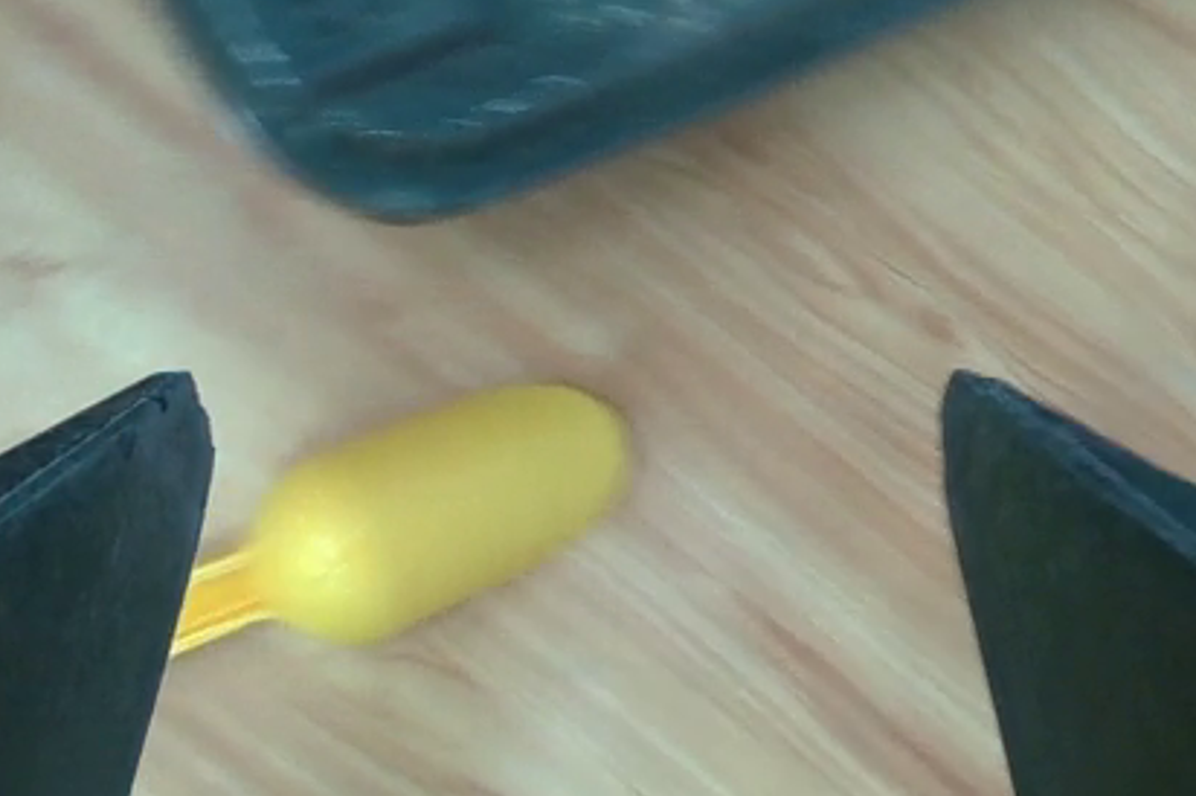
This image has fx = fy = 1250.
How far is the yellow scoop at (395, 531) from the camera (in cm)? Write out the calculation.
Real span ≈ 5.4 cm
Edge pixels: (353, 442), (434, 612)
Span in the image = √((434 − 353)² + (612 − 442)²) = 188 px
Distance from the camera = focal length × real span / span in the image = 1250 × 5.4 / 188 = 35.9 cm
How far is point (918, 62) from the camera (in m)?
0.420
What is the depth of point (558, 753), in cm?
38.6
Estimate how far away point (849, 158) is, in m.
0.414
